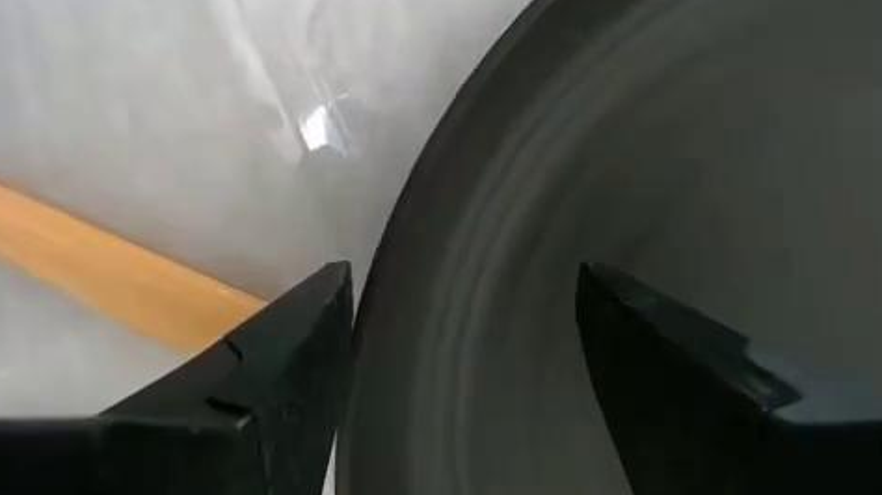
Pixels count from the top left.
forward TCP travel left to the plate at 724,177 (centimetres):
3.6
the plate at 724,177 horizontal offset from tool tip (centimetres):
right: 6.0
